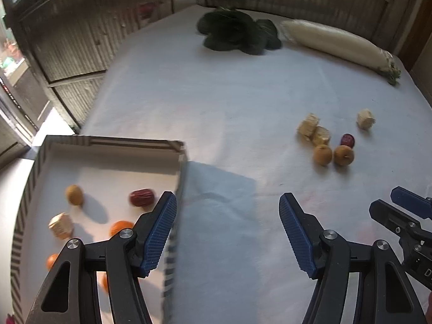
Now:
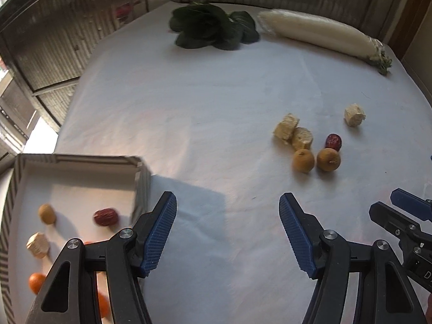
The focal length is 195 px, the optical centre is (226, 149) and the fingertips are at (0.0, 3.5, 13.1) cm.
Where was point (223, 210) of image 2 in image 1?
[254, 194]
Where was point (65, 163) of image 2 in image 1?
[99, 146]
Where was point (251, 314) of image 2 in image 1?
[277, 291]
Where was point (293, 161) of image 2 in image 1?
[314, 155]
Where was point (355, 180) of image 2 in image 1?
[366, 175]
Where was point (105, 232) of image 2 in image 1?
[139, 212]
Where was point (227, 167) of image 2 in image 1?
[257, 157]
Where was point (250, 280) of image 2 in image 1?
[278, 258]
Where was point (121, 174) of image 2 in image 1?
[160, 158]
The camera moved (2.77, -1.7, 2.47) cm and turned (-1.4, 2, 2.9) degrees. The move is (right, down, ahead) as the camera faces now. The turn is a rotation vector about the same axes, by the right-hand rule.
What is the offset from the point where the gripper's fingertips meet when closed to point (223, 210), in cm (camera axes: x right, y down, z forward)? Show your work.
In image 1: (254, 194)
Lens distortion: small
Without the rotation = (254, 194) rotated by (1.4, -2, -2.9) degrees = (249, 188)
Shift in x = 249 - 223 = 26 px
Pixels from centre = 249 - 226 = 23 px
Depth = (focal length * move right - pixels from centre * move ahead) / shift = (195 * 2.77 - 23 * 2.47) / 26 = (540.15 - 56.81) / 26 = 483.34 / 26 = 18.6 cm
Right of the camera ~ -0.4 cm
Down from the camera ~ 6.0 cm
From the fingertips = (right, down, depth) - fingertips = (-0.4, 6.0, 18.6) - (0.0, 3.5, 13.1) = (-0.4, 2.5, 5.5) cm
Between the fingers? no
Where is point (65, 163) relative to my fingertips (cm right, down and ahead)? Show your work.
In image 1: (99, 146)
Lens distortion: too large to triangulate
Estimated depth ~ 17.2 cm
Right of the camera ~ -19.2 cm
Down from the camera ~ 1.7 cm
From the fingertips = (right, down, depth) - fingertips = (-19.2, 1.7, 17.2) - (0.0, 3.5, 13.1) = (-19.2, -1.8, 4.1) cm
Between the fingers? no
